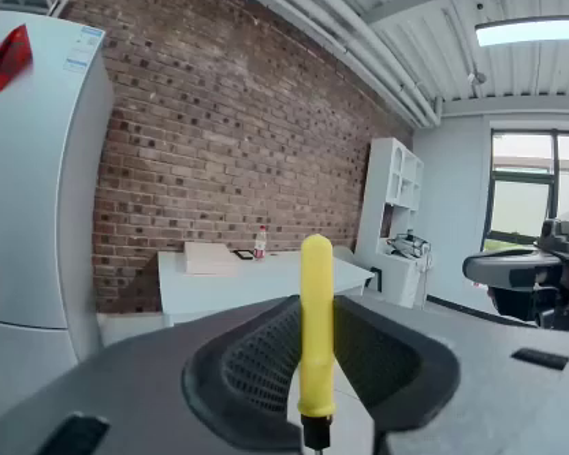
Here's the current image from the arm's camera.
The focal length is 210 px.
which one closer to camera, the point at x=361, y=174 or the point at x=235, y=47? Tell me briefly.

the point at x=235, y=47

The point at x=312, y=146 is how far from the camera (feet)? No need to be exact. Answer in a sentence.

I'd say 5ft.

Please give distance of the point at x=316, y=107 from the point at x=312, y=146. In feet, please. No need to be exact. Answer in a sentence.

That's roughly 1ft.

Find the depth of the point at x=209, y=119. In feet, please. No need to be exact. Tell me briefly.

4ft, roughly.

Taking 3ft as the threshold, is the point at x=428, y=163 beyond it from the camera? Reply YES or NO.

YES

Which has more distance from the camera: the point at x=483, y=149 or the point at x=316, y=107? Answer in a sentence.

The point at x=483, y=149 is the more distant one.

Can you measure the point at x=361, y=174 to the point at x=209, y=119 (feet)? No need to be exact. Answer in a sentence.

I get 5ft.

